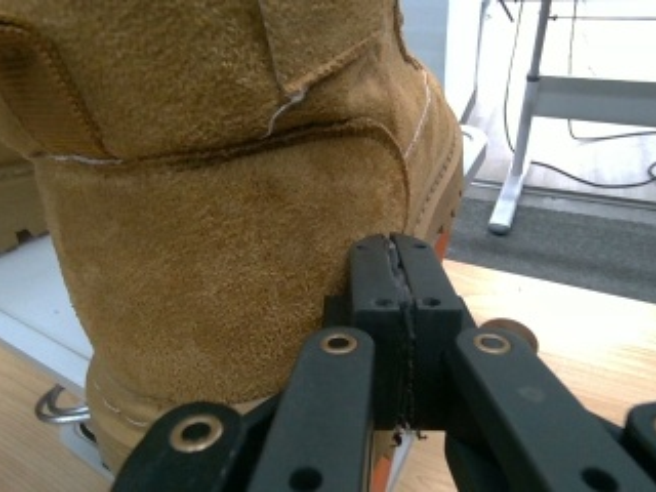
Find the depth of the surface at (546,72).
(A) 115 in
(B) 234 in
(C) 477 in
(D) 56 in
D
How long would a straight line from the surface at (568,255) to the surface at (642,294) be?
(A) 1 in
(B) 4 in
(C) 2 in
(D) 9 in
D
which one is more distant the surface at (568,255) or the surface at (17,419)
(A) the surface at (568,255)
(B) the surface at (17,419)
A
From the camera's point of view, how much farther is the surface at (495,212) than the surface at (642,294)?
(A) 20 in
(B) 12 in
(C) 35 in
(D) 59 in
B
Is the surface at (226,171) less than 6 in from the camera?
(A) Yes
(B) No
A
